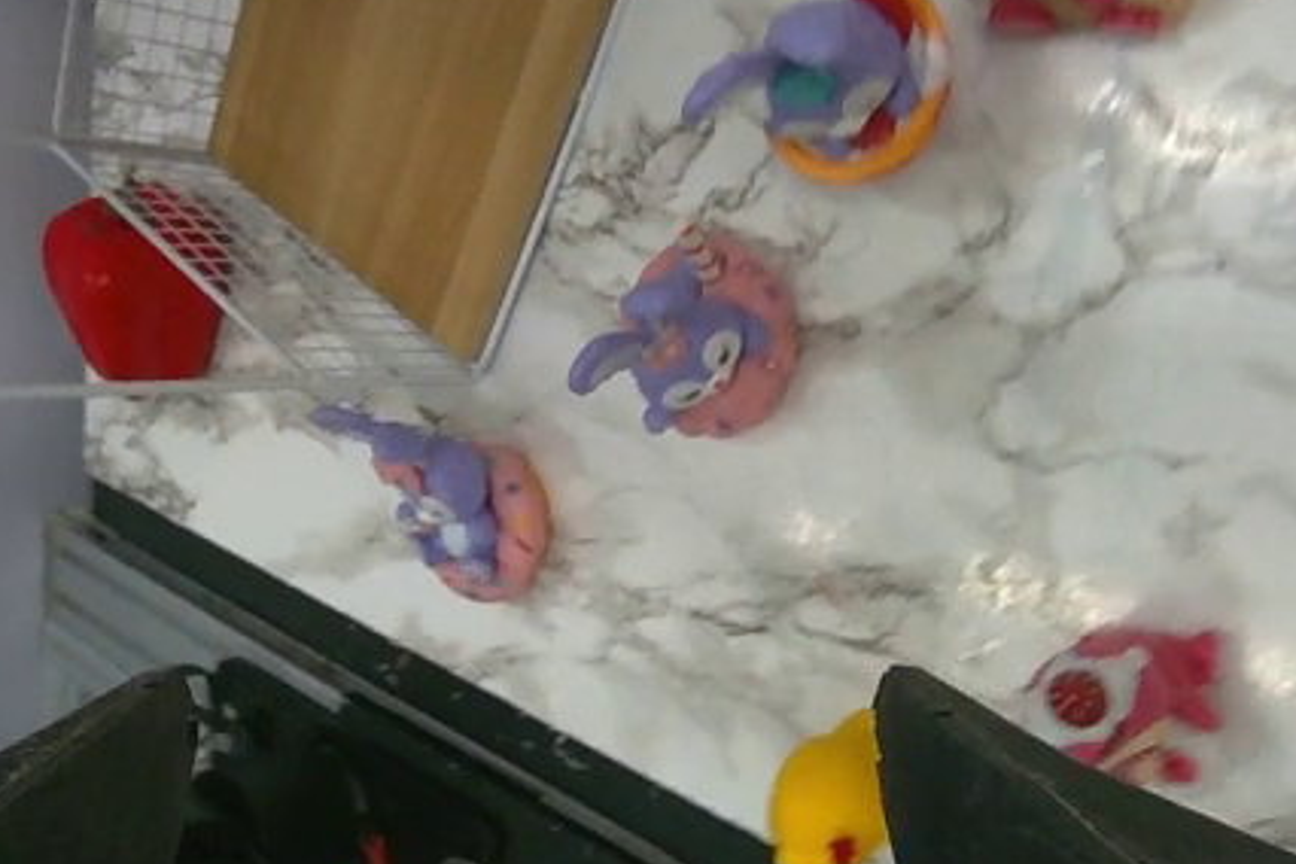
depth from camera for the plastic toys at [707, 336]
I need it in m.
0.34 m
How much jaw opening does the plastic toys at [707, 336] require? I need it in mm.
56 mm
